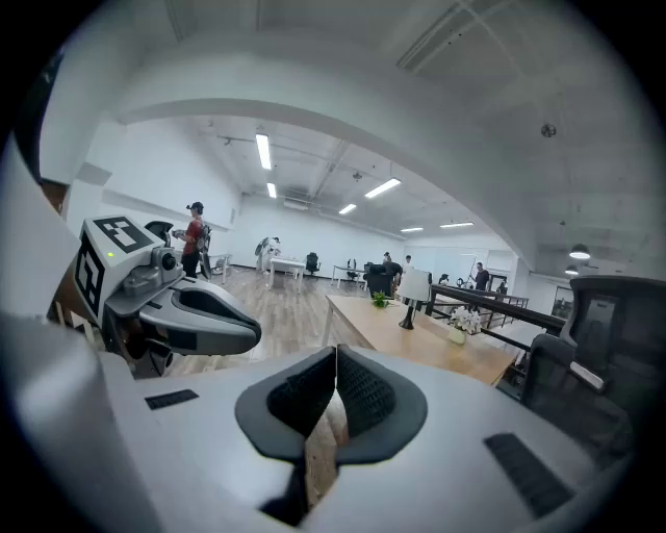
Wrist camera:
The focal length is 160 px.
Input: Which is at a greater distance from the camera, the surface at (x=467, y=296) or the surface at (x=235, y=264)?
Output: The surface at (x=235, y=264).
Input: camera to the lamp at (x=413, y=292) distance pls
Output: 0.86 metres.
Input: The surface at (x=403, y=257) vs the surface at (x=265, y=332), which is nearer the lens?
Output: The surface at (x=265, y=332).
